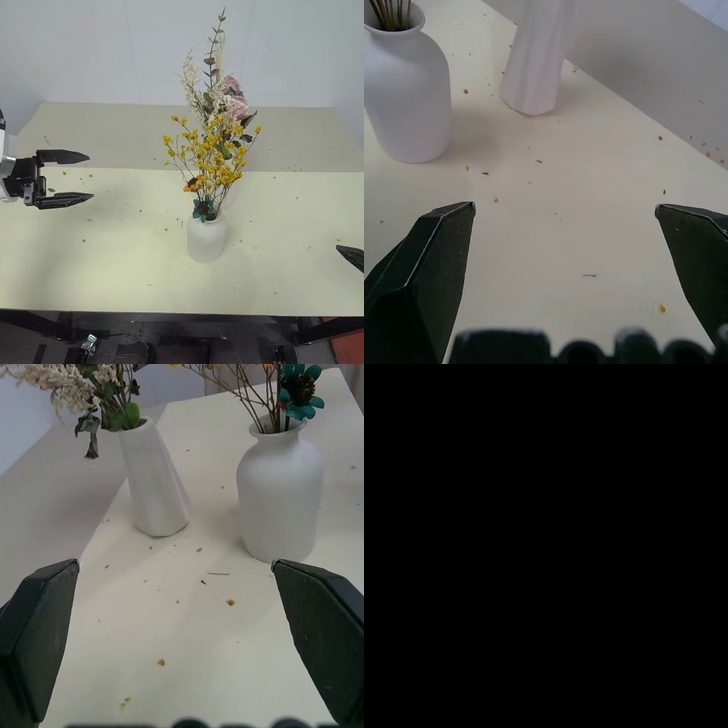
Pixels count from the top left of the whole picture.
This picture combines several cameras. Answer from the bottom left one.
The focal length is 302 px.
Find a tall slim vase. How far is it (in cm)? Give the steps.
Pixel: (154, 478)
Edge pixels: (128, 482), (176, 473)
Apparent size = √((176 − 128)² + (482 − 473)²) = 49 px
True size ≈ 6.1 cm
Depth = focal length × true size / apparent size = 302 × 6.1 / 49 = 37.6 cm
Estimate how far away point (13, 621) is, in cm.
6.4
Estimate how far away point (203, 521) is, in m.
0.397
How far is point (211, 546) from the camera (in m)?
0.360
